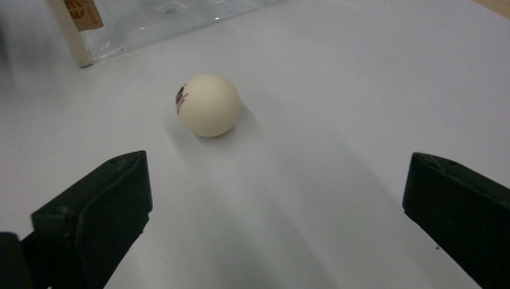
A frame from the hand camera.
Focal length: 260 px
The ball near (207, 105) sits 14.8 cm from the camera.
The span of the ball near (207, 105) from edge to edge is 3.8 cm.
